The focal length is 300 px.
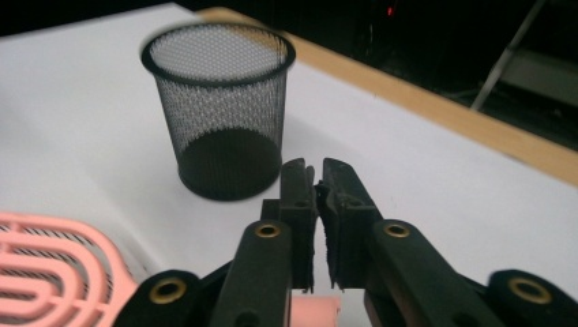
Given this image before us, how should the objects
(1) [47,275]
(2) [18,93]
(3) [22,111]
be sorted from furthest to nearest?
(2) [18,93] → (3) [22,111] → (1) [47,275]

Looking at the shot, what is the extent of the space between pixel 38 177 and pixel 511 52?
1602mm

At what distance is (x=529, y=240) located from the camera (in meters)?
0.209

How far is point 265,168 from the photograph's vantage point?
0.212 metres

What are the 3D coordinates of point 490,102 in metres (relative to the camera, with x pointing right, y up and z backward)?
(1.122, 0.337, -1.636)

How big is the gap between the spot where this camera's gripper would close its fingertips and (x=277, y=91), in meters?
0.081

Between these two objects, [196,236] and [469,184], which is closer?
[196,236]

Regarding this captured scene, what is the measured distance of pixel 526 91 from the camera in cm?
159.6

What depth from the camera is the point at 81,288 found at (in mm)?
138

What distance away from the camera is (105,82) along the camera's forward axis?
320 mm

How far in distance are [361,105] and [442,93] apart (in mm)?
1591

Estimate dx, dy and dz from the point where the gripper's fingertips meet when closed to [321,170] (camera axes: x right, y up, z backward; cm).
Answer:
(1.8, 0.0, -13.5)

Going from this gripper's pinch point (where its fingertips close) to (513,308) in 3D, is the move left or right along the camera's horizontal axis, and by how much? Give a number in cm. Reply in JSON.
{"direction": "right", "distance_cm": 2.9}

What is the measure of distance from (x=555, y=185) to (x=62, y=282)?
0.357 metres

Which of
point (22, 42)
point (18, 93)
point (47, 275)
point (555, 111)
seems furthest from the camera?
point (555, 111)

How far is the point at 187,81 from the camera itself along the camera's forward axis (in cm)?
14.7

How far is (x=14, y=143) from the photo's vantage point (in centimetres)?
24.4

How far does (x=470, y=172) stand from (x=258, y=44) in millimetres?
208

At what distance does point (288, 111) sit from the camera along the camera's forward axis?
0.305 meters

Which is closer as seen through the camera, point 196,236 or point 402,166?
point 196,236

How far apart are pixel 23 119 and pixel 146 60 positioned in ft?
0.647

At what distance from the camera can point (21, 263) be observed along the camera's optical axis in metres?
0.136

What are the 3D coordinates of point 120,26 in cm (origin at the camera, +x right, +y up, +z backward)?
(-24.5, 20.0, -42.9)

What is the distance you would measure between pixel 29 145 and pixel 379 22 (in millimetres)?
1812

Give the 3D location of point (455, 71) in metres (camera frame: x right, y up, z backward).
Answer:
(0.871, 0.478, -1.531)

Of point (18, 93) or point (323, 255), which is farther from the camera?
point (18, 93)

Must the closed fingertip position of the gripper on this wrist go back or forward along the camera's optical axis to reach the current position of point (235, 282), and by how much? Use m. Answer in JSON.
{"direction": "back", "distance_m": 0.062}
